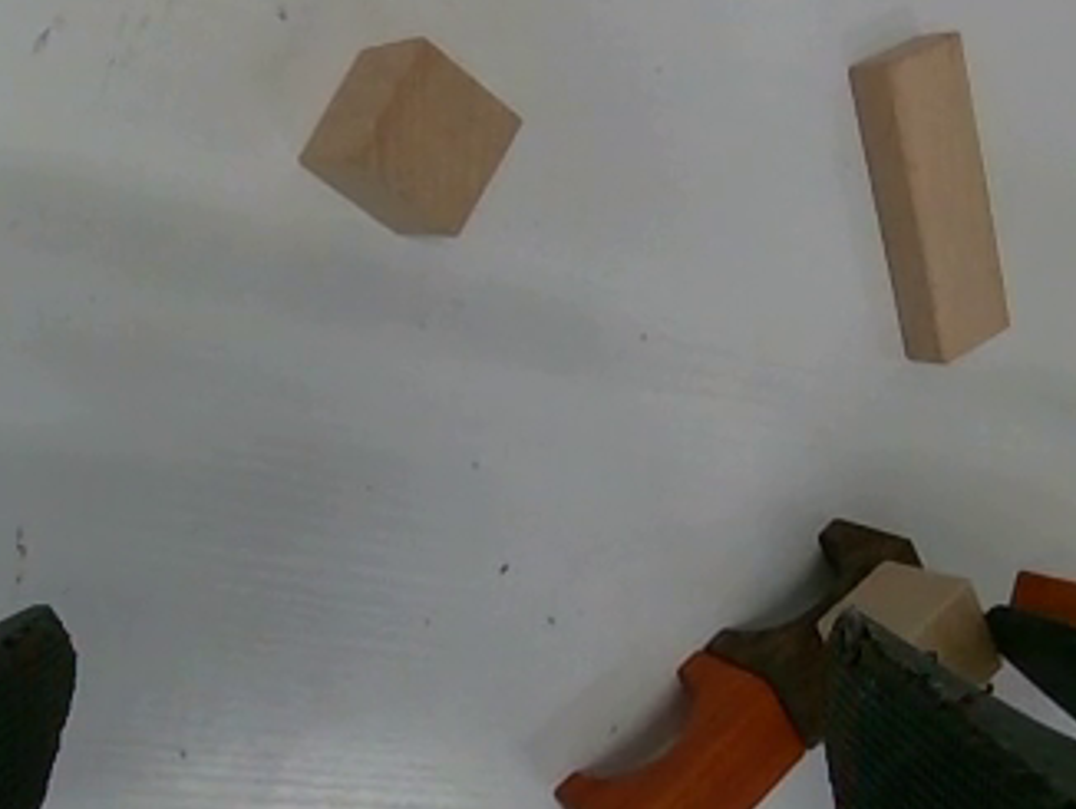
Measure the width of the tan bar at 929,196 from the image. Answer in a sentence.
The estimated width of the tan bar at 929,196 is 33 mm.

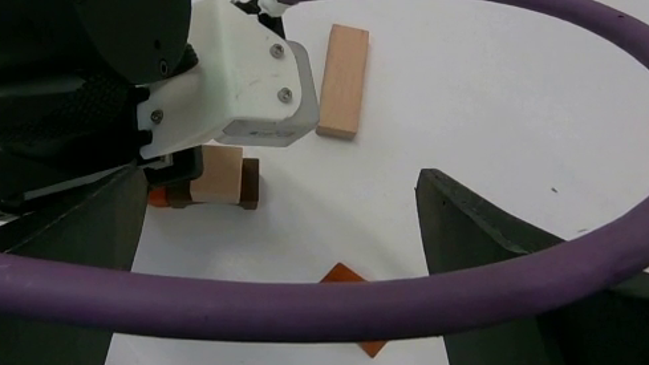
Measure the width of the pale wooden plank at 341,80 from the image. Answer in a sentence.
The estimated width of the pale wooden plank at 341,80 is 31 mm.

